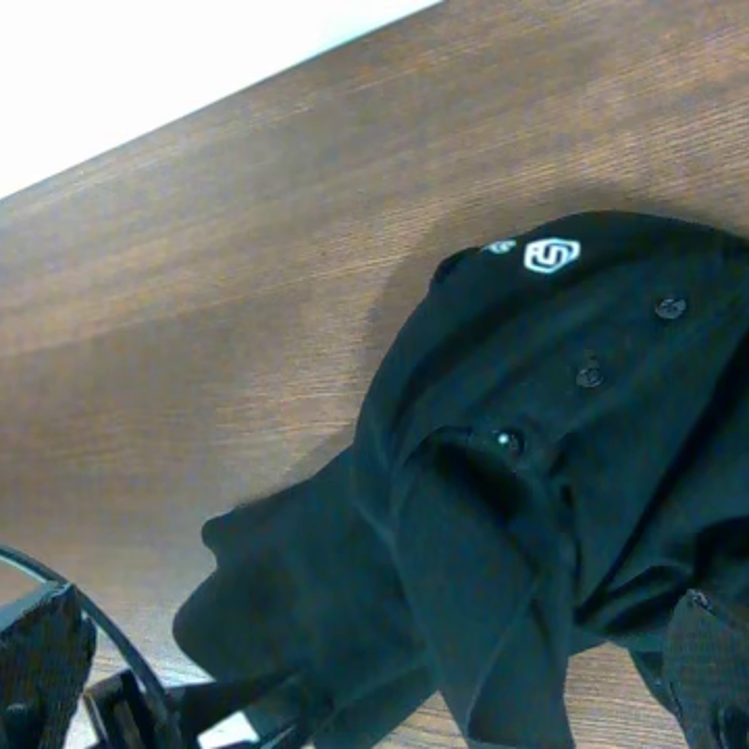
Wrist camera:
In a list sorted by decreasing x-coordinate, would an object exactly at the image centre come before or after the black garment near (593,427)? after
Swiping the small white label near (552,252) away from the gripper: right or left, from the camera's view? right
